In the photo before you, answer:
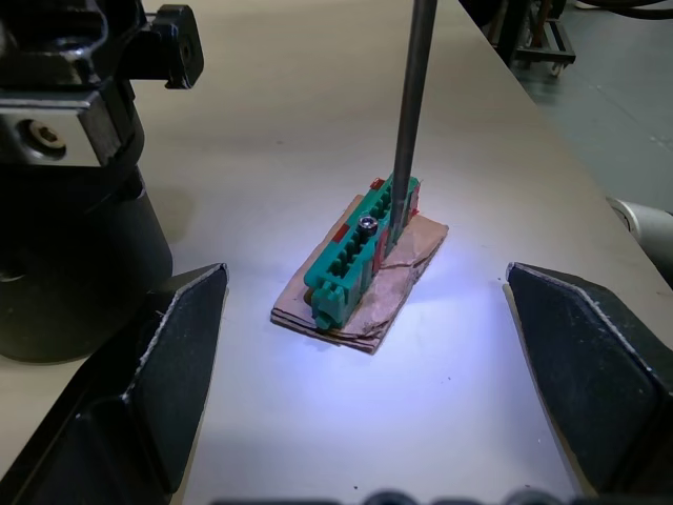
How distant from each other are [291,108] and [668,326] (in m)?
0.14

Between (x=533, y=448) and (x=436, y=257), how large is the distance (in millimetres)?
53

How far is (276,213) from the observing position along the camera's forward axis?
0.13 meters

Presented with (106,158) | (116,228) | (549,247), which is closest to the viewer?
(106,158)

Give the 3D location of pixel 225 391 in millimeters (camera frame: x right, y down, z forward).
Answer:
(-24, 30, 88)

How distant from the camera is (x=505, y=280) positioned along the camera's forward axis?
11.1 cm

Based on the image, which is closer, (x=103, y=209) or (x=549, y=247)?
(x=103, y=209)

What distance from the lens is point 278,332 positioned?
9.9 centimetres

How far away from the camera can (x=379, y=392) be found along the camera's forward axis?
0.294ft

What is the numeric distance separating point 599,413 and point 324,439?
5.0 centimetres

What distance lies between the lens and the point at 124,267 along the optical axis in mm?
89

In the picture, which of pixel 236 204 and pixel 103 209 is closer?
pixel 103 209

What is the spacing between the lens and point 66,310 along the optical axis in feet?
0.27

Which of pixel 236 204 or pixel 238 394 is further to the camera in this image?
pixel 236 204

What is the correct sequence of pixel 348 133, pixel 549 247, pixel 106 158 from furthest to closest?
pixel 348 133 > pixel 549 247 > pixel 106 158

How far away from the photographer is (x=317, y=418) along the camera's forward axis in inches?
3.37

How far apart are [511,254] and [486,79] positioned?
11.5 centimetres

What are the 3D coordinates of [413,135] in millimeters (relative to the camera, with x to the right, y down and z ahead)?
(15, -22, 80)

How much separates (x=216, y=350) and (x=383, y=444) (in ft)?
0.14

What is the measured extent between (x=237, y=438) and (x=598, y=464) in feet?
0.21

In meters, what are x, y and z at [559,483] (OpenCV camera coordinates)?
(0.042, 0.044, 0.077)

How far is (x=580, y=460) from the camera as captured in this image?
72 mm

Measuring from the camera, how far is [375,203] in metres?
0.11
